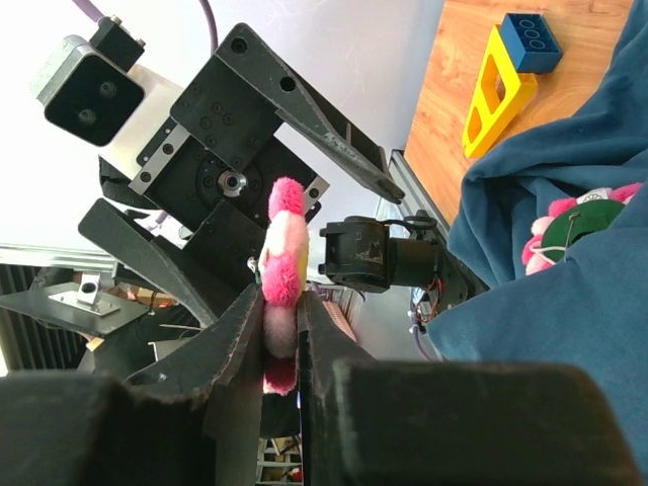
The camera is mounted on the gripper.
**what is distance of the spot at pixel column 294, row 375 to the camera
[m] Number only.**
0.123

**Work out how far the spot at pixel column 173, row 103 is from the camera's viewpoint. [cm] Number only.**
22.4

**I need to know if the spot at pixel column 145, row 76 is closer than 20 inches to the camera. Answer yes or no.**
yes

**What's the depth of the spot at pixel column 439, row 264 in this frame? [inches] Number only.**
21.7

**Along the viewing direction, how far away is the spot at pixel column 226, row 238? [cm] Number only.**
24.3

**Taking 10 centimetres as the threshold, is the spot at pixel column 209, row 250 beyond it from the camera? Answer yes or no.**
yes

